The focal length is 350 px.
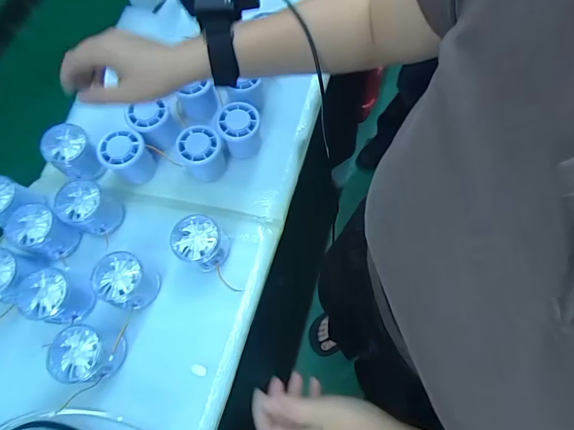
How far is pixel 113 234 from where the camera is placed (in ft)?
1.477

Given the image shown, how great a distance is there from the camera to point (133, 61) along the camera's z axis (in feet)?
1.021

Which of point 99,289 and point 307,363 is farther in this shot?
point 307,363

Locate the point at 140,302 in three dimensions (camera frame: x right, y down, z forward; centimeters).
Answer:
(-17.2, 10.2, 41.5)

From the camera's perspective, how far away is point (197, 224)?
41.6 cm

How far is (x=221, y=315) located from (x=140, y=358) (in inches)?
3.94

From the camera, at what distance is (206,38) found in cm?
31.3

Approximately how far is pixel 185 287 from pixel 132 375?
0.363 ft

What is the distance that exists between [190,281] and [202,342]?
7.8 cm

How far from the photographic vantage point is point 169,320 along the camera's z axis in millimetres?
428

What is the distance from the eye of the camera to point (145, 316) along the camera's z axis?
0.427 metres

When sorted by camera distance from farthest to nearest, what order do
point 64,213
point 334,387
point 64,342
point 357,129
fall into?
point 357,129 → point 334,387 → point 64,213 → point 64,342

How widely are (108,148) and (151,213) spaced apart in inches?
3.71

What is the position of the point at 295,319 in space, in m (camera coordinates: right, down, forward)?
(0.028, 0.329, 1.115)

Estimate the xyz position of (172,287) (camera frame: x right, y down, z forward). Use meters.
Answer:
(-0.144, 0.091, 0.446)

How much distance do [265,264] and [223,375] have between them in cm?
13.6

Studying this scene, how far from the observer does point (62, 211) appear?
1.351 feet

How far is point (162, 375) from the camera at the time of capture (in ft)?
1.309

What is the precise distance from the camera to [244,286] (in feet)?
1.457

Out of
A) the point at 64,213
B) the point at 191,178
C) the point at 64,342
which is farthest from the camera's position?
the point at 191,178

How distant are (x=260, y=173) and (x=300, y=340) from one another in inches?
29.41

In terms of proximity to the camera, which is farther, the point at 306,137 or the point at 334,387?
the point at 334,387
